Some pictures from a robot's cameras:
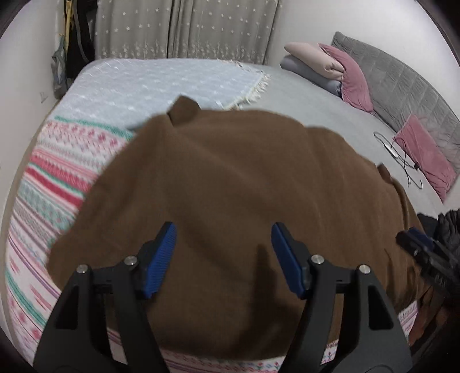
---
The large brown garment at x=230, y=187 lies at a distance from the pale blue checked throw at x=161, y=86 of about 0.49 m.
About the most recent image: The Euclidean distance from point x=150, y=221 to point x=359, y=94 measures 1.64 m.
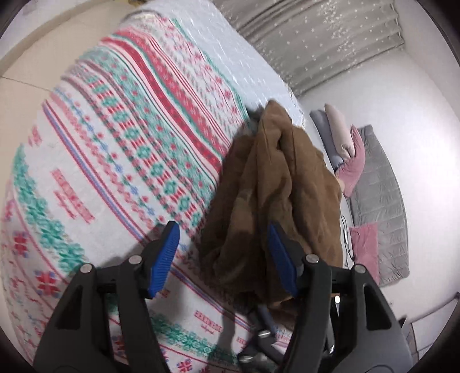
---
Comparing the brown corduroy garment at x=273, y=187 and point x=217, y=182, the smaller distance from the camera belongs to the brown corduroy garment at x=273, y=187.
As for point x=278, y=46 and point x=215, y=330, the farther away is point x=278, y=46.
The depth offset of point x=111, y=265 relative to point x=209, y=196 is -0.09 m.
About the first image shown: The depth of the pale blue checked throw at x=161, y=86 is 0.49 m.
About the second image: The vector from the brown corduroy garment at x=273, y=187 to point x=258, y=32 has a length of 1.96 m.
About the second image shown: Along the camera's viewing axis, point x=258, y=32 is 1.32 m out.
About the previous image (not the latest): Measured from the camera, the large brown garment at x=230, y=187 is 0.18 m away.
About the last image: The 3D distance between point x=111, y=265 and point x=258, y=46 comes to 2.12 m.
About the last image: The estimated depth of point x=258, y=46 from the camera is 1.49 m.
